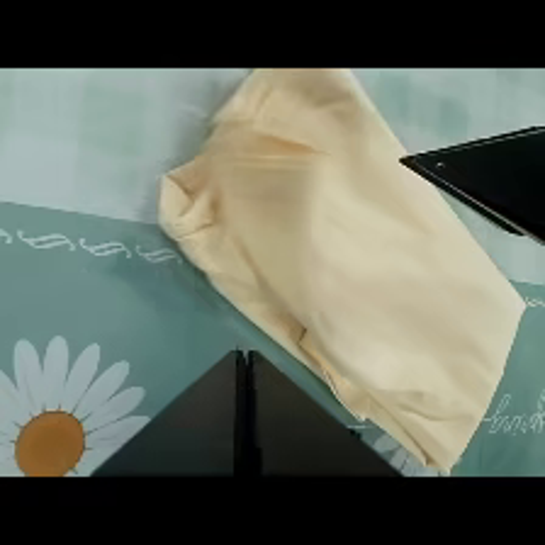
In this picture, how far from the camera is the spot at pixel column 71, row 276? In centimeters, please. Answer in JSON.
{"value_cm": 34.0}
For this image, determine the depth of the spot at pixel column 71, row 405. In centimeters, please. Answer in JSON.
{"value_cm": 33.7}
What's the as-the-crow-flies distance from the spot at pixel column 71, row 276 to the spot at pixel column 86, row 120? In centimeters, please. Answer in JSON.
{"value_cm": 9.4}
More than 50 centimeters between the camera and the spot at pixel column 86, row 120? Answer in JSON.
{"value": false}
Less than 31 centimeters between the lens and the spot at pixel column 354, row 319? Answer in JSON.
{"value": false}
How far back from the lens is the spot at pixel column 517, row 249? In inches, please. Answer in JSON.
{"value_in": 23.5}
